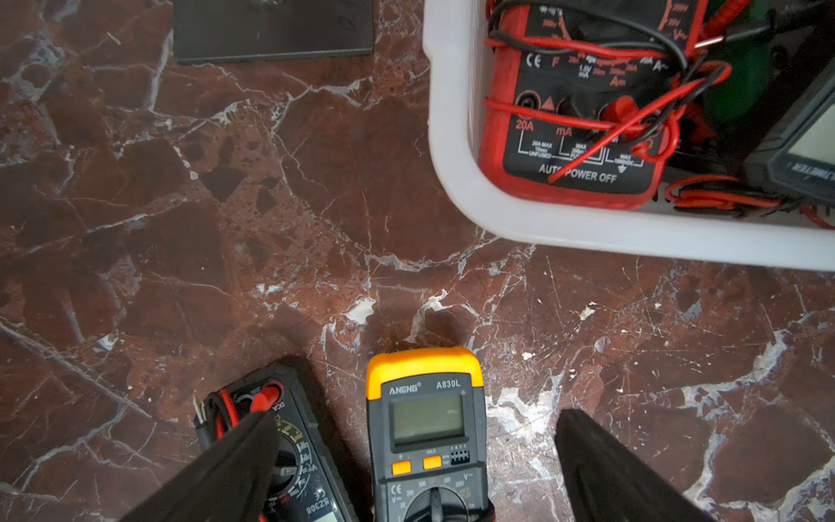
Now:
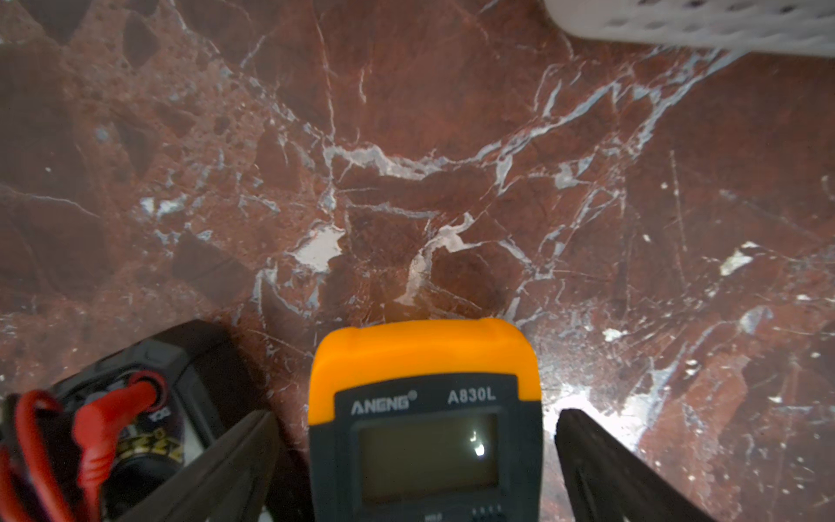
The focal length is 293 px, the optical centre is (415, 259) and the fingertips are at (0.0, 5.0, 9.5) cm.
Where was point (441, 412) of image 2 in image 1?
[433, 393]
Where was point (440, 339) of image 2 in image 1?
[431, 356]
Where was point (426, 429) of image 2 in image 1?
[426, 403]
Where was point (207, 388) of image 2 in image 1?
[305, 391]
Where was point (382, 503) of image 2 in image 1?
[404, 445]
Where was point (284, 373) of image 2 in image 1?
[337, 387]
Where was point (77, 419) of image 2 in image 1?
[252, 401]
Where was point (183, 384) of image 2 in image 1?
[293, 388]
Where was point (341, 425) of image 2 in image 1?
[384, 400]
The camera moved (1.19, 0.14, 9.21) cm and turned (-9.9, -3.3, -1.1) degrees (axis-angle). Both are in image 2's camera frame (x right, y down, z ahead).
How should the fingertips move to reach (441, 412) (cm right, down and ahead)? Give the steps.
Match in image 1: (433, 393)
Lens distortion: small, but non-square pixels can throw off triangulation
Depth by eye ≈ 8.4 cm
Right of the camera ≈ 0.8 cm
Down from the camera ≈ 4.1 cm
From the fingertips = (right, down, depth) - fingertips = (0.8, 4.1, 8.4) - (0.0, 5.0, 9.5) = (0.8, -0.9, -1.1) cm
Between the fingers? maybe
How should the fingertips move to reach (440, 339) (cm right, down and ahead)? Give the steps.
Match in image 1: (431, 356)
Lens distortion: small, but non-square pixels can throw off triangulation
Depth by eye ≈ 8.4 cm
Right of the camera = (x - centre x) * depth / focal length = (440 - 415) * 8.4 / 293 = 0.7 cm
Down from the camera = (y - centre y) * depth / focal length = (339 - 259) * 8.4 / 293 = 2.3 cm
From the fingertips = (right, down, depth) - fingertips = (0.7, 2.3, 8.4) - (0.0, 5.0, 9.5) = (0.7, -2.7, -1.1) cm
Between the fingers? no
